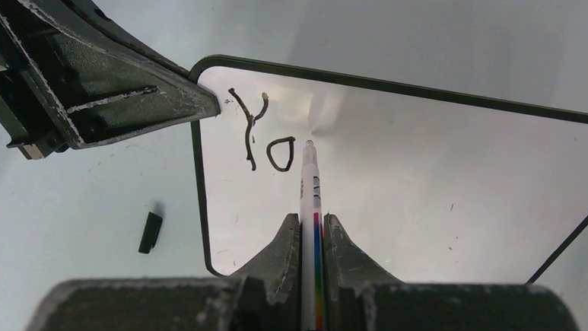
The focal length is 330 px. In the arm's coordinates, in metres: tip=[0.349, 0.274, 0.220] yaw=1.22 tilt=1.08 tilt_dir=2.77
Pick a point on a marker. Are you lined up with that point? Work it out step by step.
Marker: at (313, 230)
Where the gripper would land if lowered vertically: (308, 235)
Error right in the picture ≈ -0.001 m
Error up in the picture ≈ -0.006 m
Picture right, in the arm's axes = (cos(yaw), sin(yaw)) = (cos(1.22), sin(1.22)) = (0.344, 0.939)
Picture up, in the arm's axes = (-sin(yaw), cos(yaw)) = (-0.939, 0.344)
Move = error right * picture right + error up * picture up = -0.001 * (0.344, 0.939) + (-0.006) * (-0.939, 0.344) = (0.005, -0.003) m
New position = tip + move = (0.349, 0.274) + (0.005, -0.003) = (0.354, 0.271) m
Length of the move = sqrt(0.005^2 + (-0.003)^2) = 0.006 m
Lined up (within 0.02 m)? 0.006 < 0.02, so yes
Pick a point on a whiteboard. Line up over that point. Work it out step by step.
Whiteboard: at (463, 185)
Where the gripper would land if lowered vertically: (308, 235)
Error right in the picture ≈ 0.107 m
Error up in the picture ≈ 0.031 m
Picture right, in the arm's axes = (cos(yaw), sin(yaw)) = (cos(1.22), sin(1.22)) = (0.344, 0.939)
Picture up, in the arm's axes = (-sin(yaw), cos(yaw)) = (-0.939, 0.344)
Move = error right * picture right + error up * picture up = 0.107 * (0.344, 0.939) + 0.031 * (-0.939, 0.344) = (0.008, 0.111) m
New position = tip + move = (0.349, 0.274) + (0.008, 0.111) = (0.357, 0.385) m
Length of the move = sqrt(0.008^2 + 0.111^2) = 0.111 m
Lined up before moving (within 0.02 m)? 0.111 >= 0.02, so no
